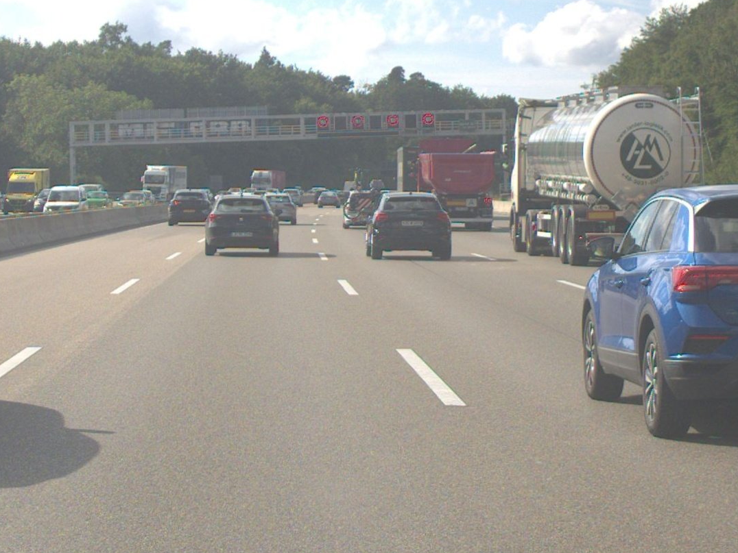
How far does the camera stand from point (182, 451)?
44.9 ft

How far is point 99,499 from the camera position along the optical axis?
37.8 ft

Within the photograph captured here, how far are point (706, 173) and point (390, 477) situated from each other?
33975 mm

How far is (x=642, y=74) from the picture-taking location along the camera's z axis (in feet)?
151

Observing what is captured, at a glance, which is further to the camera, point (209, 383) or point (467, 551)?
point (209, 383)

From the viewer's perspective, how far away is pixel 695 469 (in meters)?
13.0

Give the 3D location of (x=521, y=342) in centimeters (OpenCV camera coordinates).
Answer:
(152, 66, 2358)

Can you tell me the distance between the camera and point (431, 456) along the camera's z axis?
1361 centimetres

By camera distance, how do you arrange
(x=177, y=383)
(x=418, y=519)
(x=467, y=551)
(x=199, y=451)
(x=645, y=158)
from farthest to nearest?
(x=645, y=158) > (x=177, y=383) > (x=199, y=451) > (x=418, y=519) > (x=467, y=551)

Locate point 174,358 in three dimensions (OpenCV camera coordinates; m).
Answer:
(-1.74, 0.73, 21.03)

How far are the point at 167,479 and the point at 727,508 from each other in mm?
2913

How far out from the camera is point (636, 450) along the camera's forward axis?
45.4 feet

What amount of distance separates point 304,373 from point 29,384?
2.47 metres

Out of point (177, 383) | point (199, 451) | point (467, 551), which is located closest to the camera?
point (467, 551)

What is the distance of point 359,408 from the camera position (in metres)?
16.5

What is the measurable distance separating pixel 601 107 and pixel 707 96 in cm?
899

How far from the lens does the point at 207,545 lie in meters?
10.2

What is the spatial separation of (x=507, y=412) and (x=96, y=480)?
4646mm

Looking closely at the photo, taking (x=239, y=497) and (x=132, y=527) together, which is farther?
(x=239, y=497)

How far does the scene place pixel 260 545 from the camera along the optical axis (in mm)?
10155

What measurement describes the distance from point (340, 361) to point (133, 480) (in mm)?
8597

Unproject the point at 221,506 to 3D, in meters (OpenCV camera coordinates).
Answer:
(-0.72, 1.11, 11.37)
